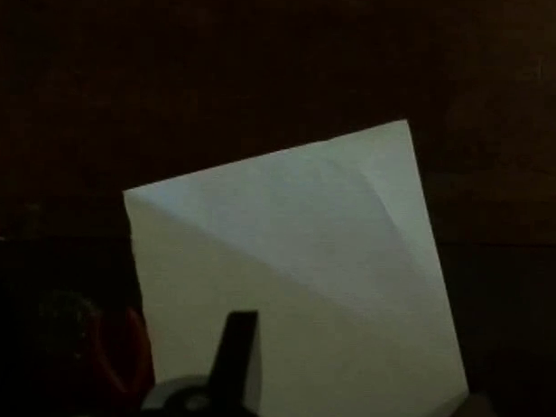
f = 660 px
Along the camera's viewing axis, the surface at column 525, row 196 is 54.9 cm out.
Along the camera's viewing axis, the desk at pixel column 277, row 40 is 55.8 cm out.
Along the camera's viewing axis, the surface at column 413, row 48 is 54.3 cm out.
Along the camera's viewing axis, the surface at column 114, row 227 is 59.6 cm out.
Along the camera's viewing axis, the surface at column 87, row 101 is 58.6 cm out.
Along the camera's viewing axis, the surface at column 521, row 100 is 53.8 cm out.
